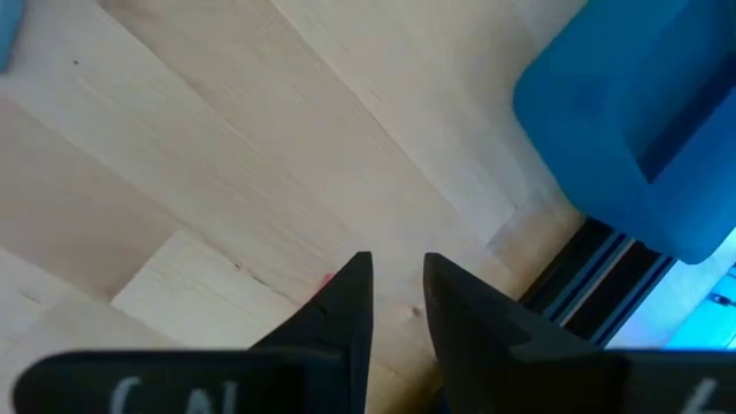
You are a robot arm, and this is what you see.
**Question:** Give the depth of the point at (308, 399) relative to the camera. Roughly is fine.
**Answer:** 4 centimetres.

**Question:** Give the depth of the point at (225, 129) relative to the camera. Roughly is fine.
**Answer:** 16 centimetres.

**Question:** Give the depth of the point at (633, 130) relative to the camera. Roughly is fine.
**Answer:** 24 centimetres.

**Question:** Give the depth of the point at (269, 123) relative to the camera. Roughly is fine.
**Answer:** 16 centimetres.

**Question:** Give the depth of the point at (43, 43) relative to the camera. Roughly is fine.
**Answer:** 13 centimetres.

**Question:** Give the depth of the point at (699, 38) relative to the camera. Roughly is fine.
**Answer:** 24 centimetres.

